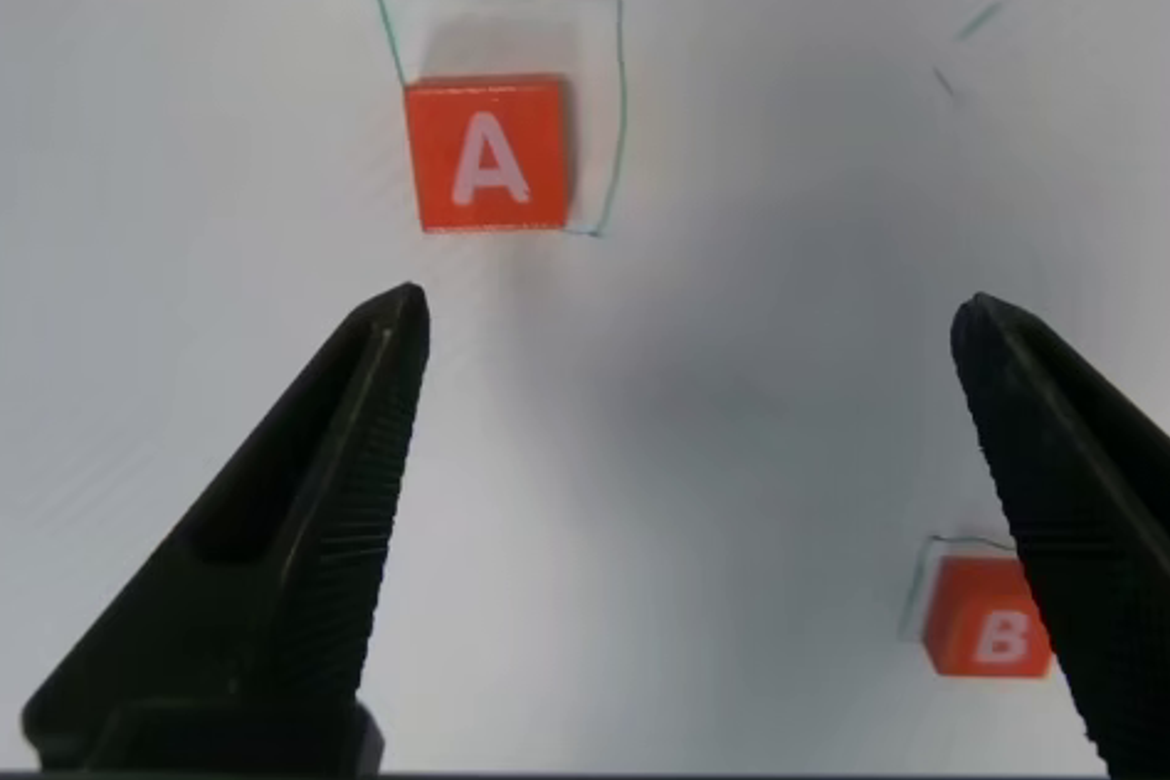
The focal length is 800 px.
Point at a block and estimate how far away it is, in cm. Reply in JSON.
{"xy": [485, 122], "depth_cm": 15.2}
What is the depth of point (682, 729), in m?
0.24
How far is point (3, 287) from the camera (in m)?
0.18
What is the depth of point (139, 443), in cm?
19.7
